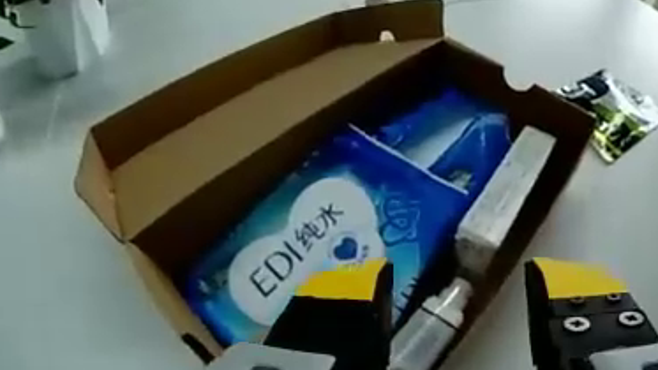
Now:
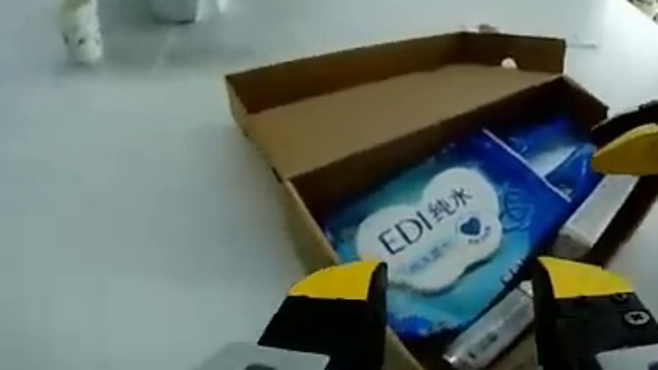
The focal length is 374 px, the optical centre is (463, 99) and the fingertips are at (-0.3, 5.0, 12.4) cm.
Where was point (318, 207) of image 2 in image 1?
[180, 257]
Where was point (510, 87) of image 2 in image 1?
[378, 67]
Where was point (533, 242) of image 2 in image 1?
[425, 253]
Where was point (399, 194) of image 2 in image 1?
[263, 225]
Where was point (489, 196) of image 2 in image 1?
[365, 207]
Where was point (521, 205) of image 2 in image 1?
[405, 210]
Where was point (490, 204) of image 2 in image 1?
[366, 217]
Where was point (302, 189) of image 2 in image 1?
[148, 246]
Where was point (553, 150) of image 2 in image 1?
[439, 132]
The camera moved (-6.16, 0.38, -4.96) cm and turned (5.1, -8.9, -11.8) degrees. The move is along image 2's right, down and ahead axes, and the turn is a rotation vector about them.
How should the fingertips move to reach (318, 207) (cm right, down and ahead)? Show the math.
In image 1: (180, 257)
Lens distortion: too large to triangulate
Depth ≈ 22.3 cm
Right of the camera ≈ -9.4 cm
Down from the camera ≈ 7.0 cm
Offset = (right, down, depth) - fingertips = (-9.4, 7.0, 22.3) - (-0.3, 5.0, 12.4) = (-9.1, 2.0, 9.9) cm
Between the fingers? no
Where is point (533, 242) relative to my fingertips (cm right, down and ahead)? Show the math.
In image 1: (425, 253)
Lens distortion: too large to triangulate
Depth ≈ 25.2 cm
Right of the camera ≈ 5.1 cm
Down from the camera ≈ 10.3 cm
Offset = (right, down, depth) - fingertips = (5.1, 10.3, 25.2) - (-0.3, 5.0, 12.4) = (5.4, 5.3, 12.8) cm
Between the fingers? no
